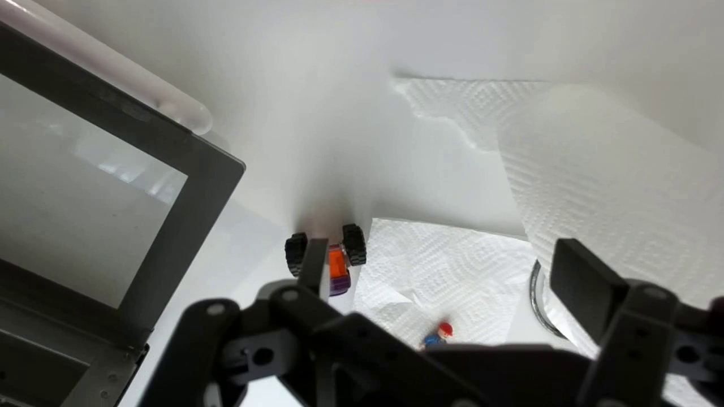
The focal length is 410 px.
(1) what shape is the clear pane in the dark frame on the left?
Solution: It looks like a flat rectangle, partly cut off by the photo's edge.
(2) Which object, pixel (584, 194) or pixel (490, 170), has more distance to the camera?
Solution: pixel (490, 170)
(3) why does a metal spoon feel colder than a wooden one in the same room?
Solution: Metal conducts heat away from your hand faster than wood does.
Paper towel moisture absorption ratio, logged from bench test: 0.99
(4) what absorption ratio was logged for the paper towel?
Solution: 0.99
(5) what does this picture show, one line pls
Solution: A robot gripper's view of a white surface with paper towels, a small toy vehicle and a dark-framed glass panel.
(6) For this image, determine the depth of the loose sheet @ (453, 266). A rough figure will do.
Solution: 36 centimetres
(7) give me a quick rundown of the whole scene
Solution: A black gripper reaches in from the bottom over a white surface with textured paper towels on the right. A small toy vehicle with black wheels sits near the left finger, and a little red and blue item lies on one of the towels. On the left is a dark-framed door or panel with a clear pane and a pale rounded bar beside it.
